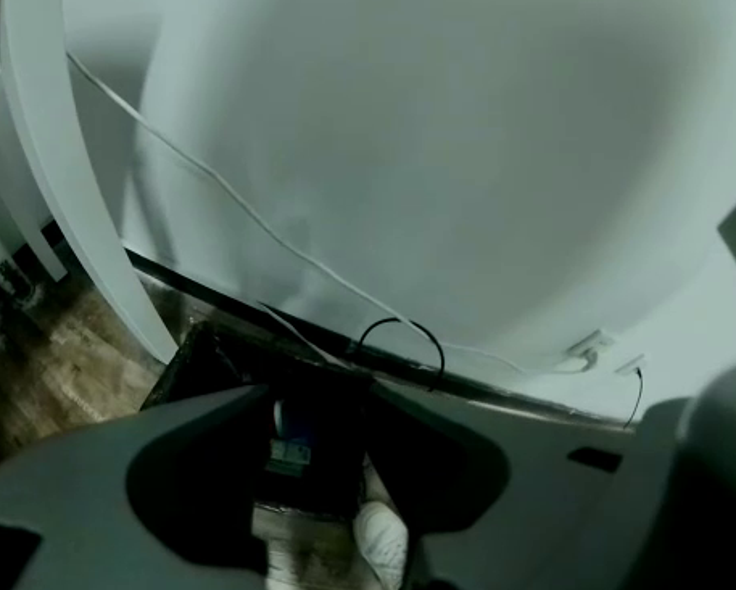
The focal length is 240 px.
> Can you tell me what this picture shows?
A gripper's view looks down past its dark jaws at a black bin-like container on the floor, with cables running along a pale wall to some outlets.
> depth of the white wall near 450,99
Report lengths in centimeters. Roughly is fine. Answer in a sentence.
The camera sees the white wall near 450,99 at a depth of 20 cm.
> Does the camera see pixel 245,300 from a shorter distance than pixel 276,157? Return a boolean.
False
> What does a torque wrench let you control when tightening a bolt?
How much turning force is applied
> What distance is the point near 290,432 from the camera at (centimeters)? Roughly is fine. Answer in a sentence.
The point near 290,432 is at a depth of 45 cm.
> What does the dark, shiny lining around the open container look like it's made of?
It looks like thin black plastic.
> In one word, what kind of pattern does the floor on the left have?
Woodgrain
